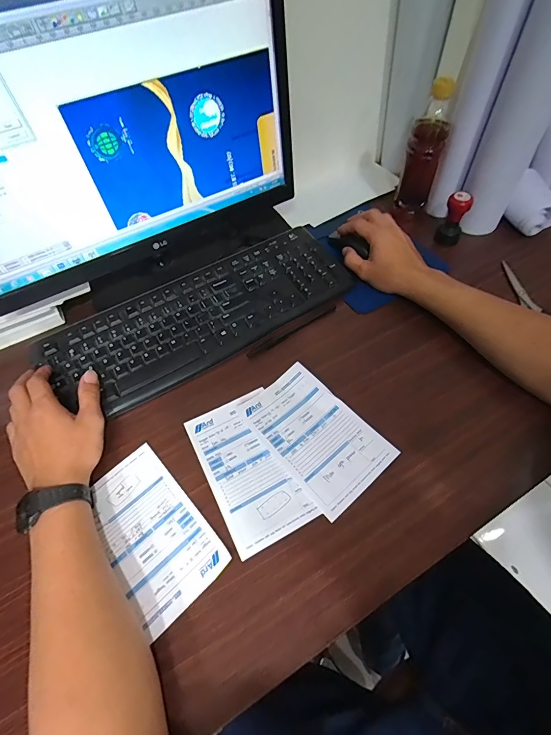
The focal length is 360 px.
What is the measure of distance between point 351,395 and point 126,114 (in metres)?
0.397

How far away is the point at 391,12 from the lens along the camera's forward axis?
529mm

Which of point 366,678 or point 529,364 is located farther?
point 366,678

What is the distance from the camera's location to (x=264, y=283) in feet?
1.708

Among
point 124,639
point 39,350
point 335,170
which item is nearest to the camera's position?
point 124,639

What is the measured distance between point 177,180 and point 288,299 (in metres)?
0.205

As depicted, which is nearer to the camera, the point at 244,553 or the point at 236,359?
the point at 244,553

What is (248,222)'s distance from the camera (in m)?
0.708

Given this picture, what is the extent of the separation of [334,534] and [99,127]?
478mm

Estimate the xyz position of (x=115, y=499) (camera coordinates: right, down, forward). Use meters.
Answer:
(-0.170, 0.141, 0.381)

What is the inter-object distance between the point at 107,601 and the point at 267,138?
1.770ft

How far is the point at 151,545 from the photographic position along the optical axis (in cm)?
35.4

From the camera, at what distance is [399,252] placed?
0.493 m

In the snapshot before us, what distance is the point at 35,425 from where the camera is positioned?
371mm

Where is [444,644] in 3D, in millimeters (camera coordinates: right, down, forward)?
(225, 368, 474)

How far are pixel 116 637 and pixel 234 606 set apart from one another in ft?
0.315

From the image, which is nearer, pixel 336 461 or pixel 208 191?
pixel 336 461

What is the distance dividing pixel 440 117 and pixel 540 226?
23.4 cm

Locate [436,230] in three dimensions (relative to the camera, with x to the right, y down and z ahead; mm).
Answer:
(259, -220, 574)

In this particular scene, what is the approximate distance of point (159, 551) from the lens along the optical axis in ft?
1.150

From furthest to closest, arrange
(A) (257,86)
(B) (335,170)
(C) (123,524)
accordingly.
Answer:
1. (B) (335,170)
2. (A) (257,86)
3. (C) (123,524)

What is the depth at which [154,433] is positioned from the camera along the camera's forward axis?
0.417m

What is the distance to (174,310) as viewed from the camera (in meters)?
0.494
